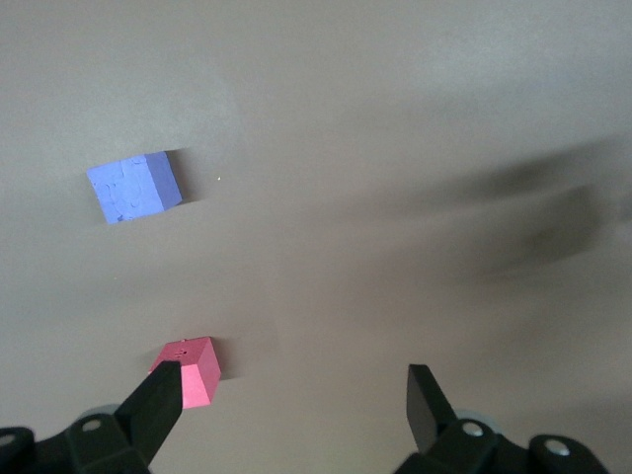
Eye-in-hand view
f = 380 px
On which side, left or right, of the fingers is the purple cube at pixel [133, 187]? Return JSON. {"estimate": "left"}
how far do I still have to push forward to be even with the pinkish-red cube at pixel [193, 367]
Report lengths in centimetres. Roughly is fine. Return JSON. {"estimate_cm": 27}
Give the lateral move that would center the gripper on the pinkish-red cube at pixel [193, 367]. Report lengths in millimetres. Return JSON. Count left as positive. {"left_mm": 137}
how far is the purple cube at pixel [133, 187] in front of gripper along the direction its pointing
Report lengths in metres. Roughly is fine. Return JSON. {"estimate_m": 0.22}
